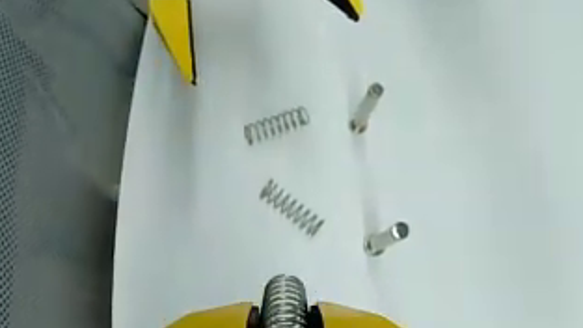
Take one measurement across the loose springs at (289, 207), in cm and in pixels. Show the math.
Physical span ≈ 5.3 cm
Endpoints: (263, 187), (320, 230)
Apparent span = √((320 − 263)² + (230 − 187)²) = 71 px
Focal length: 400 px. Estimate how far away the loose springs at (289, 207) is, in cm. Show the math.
Depth = focal length × physical span / apparent span = 400 × 5.3 / 71 = 29.9 cm
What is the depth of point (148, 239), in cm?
27.4
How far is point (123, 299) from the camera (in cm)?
25.3
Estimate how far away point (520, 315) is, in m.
0.26
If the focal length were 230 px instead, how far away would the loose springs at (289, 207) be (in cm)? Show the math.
Depth = focal length × physical span / apparent span = 230 × 5.3 / 71 = 17.2 cm
